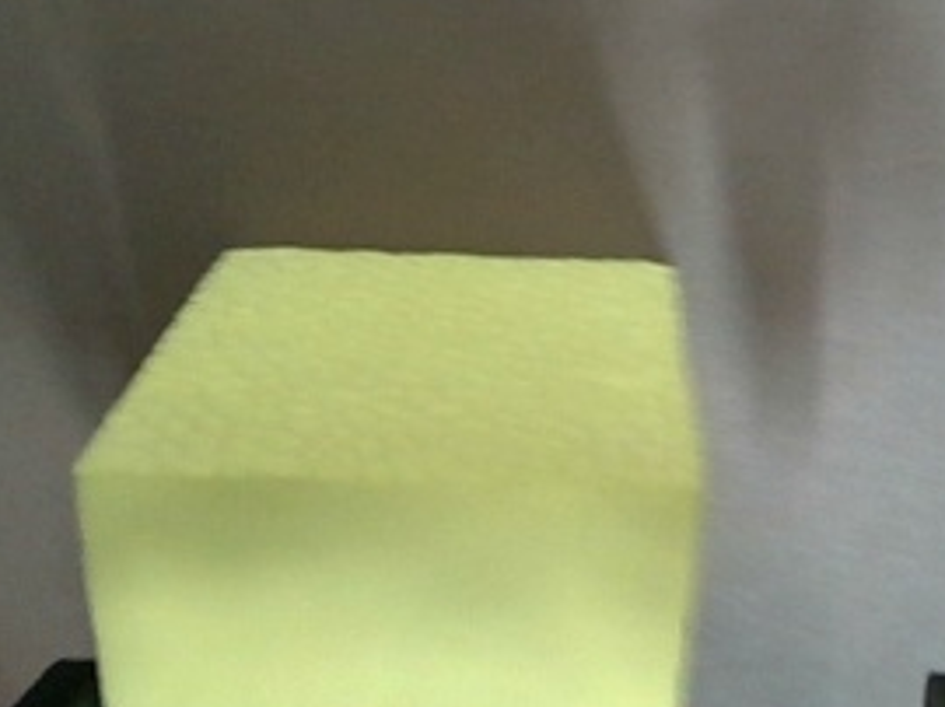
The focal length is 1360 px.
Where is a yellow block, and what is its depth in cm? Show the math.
Position in the image: (397, 484)
Endpoints: (93, 608), (688, 619)
Apparent size = √((688 - 93)² + (619 - 608)²) = 595 px
Real size ≈ 5.6 cm
Distance = focal length · real size / apparent size = 1360 · 5.6 / 595 = 12.8 cm
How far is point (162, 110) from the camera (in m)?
0.17
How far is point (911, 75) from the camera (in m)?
0.17
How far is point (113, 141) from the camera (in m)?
0.18
